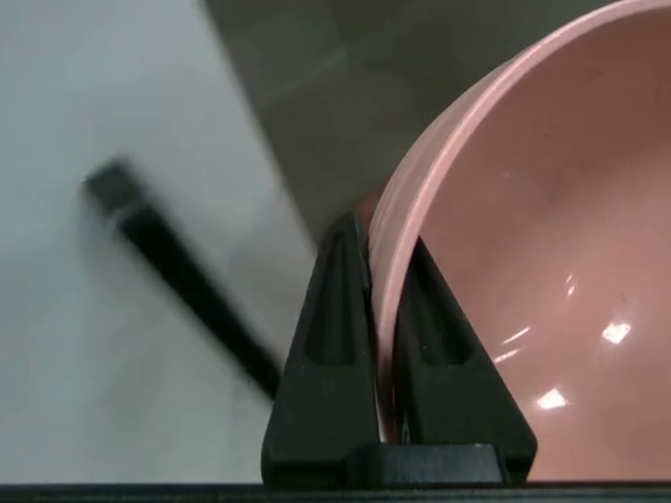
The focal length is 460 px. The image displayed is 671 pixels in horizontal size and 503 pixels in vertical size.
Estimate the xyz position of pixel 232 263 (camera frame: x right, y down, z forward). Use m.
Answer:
(-0.032, 0.004, 0.145)

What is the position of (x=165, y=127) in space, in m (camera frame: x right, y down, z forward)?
(-0.041, -0.030, 0.112)

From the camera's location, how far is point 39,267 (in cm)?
10.8

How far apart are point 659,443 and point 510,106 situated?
0.406 feet

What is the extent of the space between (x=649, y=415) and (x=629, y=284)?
0.152 feet

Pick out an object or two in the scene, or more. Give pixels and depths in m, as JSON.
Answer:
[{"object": "bowl", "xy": [592, 266], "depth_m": 0.168}]

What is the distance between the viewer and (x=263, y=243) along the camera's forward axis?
0.149 metres

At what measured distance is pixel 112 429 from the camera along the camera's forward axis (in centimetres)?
14.2

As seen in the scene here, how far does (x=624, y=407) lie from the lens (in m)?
0.160

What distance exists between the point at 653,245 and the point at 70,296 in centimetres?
18.8

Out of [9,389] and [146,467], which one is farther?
[146,467]

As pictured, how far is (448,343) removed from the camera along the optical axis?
83 mm

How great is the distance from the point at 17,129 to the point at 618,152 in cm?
17.1

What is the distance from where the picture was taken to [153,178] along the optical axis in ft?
0.382

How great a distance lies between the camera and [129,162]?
11.0cm

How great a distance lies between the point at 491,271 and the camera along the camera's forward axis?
0.535 feet
